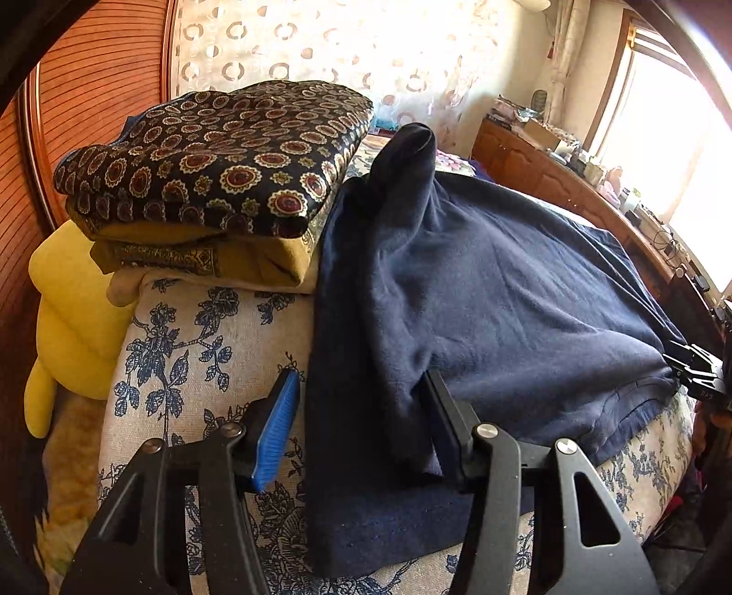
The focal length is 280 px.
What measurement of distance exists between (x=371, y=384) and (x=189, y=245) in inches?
4.42

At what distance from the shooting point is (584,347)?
0.503ft

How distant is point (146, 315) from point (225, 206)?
0.290 feet

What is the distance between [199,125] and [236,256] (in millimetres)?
114

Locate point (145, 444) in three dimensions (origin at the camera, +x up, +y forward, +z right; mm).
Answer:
(-41, 61, -65)

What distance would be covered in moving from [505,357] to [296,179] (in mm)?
143

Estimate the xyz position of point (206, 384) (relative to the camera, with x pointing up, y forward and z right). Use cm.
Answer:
(-3.5, 11.7, -7.2)

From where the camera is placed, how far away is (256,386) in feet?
0.40

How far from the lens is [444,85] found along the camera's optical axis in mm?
1535

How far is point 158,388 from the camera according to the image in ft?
0.35

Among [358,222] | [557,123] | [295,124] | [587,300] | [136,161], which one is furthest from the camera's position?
[557,123]

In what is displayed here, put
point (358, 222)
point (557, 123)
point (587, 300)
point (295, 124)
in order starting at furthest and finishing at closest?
point (557, 123)
point (587, 300)
point (358, 222)
point (295, 124)

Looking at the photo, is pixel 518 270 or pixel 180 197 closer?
pixel 180 197

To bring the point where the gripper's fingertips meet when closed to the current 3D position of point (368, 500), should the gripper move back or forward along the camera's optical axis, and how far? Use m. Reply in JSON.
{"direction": "back", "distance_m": 0.038}

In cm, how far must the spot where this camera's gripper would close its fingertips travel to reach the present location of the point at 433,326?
5.2

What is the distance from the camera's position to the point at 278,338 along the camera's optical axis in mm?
140

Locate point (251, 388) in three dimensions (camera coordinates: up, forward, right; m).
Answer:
(-0.037, 0.121, -0.050)

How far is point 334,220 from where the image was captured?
178 millimetres

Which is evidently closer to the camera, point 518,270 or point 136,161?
point 136,161

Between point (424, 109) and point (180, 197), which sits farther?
point (424, 109)

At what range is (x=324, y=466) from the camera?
100 millimetres

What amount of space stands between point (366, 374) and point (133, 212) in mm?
140

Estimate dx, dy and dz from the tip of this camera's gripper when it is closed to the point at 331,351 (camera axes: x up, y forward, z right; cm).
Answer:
(1.5, 0.1, -1.3)

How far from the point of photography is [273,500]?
91mm

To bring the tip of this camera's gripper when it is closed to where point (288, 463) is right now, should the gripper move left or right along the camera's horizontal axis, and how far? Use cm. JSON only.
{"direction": "left", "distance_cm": 2.9}

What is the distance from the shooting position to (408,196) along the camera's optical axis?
0.18 metres

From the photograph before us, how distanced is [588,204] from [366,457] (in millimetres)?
1712
